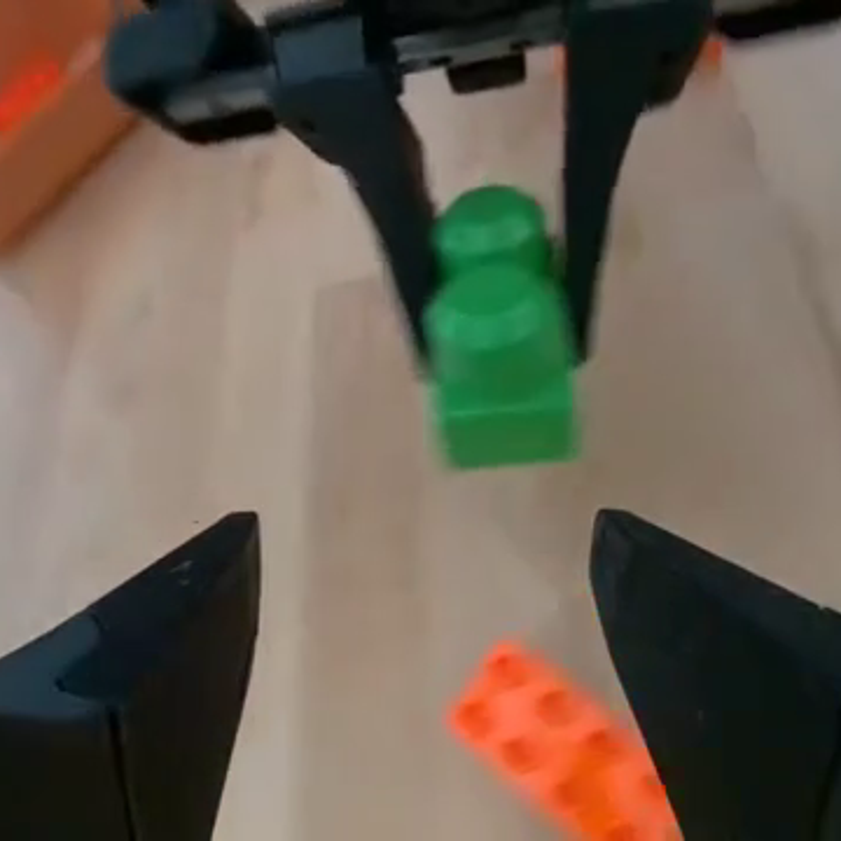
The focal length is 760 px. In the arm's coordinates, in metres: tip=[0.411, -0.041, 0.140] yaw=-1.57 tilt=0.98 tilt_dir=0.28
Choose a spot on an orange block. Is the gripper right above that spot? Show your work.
Orange block: pixel (531, 725)
Where the gripper would land: (566, 722)
Error right in the picture ≈ -0.010 m
Error up in the picture ≈ 0.000 m
Picture right, in the arm's axes = (cos(yaw), sin(yaw)) = (cos(-1.57), sin(-1.57)) = (0.001, -1.000)
Picture up, in the arm's axes = (-sin(yaw), cos(yaw)) = (1.000, 0.001)
Move = error right × picture right + error up × picture up = -0.010 × (0.001, -1.000) + 0.000 × (1.000, 0.001) = (0.000, 0.010) m
New position = tip + move = (0.411, -0.041) + (0.000, 0.010) = (0.411, -0.031) m
Length of the move = √(0.000² + 0.010²) = 0.010 m
Lined up (within 0.02 m)? 0.010 < 0.02, so yes
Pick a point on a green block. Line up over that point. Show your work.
Green block: pixel (496, 314)
Where the gripper would land: (566, 722)
Error right in the picture ≈ 0.012 m, after correcting for the viewing angle (in raw pixels, the point is left of the landing spot)
Error up in the picture ≈ 0.057 m
Picture right, in the arm's axes = (cos(yaw), sin(yaw)) = (cos(-1.57), sin(-1.57)) = (0.001, -1.000)
Picture up, in the arm's axes = (-sin(yaw), cos(yaw)) = (1.000, 0.001)
Move = error right × picture right + error up × picture up = 0.012 × (0.001, -1.000) + 0.057 × (1.000, 0.001) = (0.057, -0.012) m
New position = tip + move = (0.411, -0.041) + (0.057, -0.012) = (0.468, -0.053) m
Length of the move = √(0.057² + (-0.012)²) = 0.058 m
Lined up already (within 0.02 m)? 0.058 ≥ 0.02, so no
